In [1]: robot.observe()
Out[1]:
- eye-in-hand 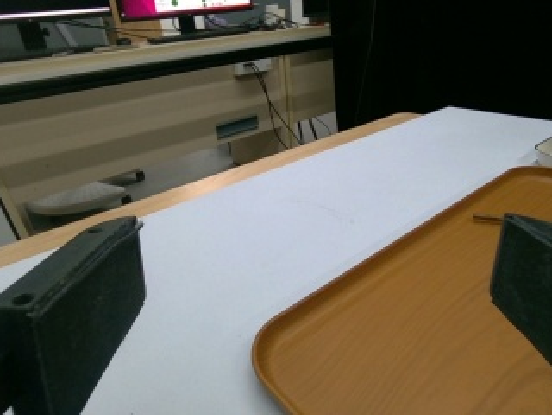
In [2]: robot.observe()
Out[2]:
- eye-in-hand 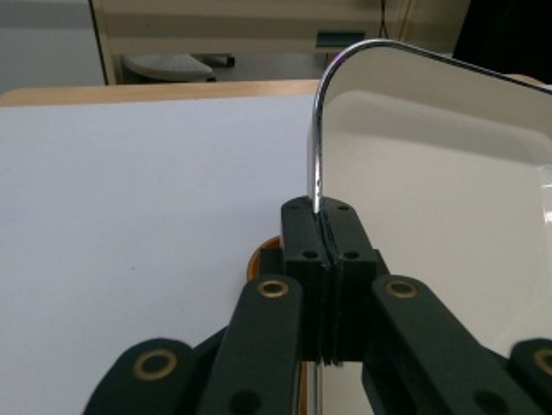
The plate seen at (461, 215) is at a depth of 0.18 m.
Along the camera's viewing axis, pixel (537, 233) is 0.19 m out.
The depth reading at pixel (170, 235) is 0.24 m.
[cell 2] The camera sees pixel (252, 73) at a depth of 2.06 m.
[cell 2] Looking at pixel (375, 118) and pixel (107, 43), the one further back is pixel (107, 43).
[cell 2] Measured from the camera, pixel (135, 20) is 1.22 m away.
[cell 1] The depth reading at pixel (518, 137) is 0.52 m.
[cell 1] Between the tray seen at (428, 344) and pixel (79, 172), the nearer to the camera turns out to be the tray seen at (428, 344).
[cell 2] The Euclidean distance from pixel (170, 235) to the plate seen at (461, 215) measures 0.17 m.
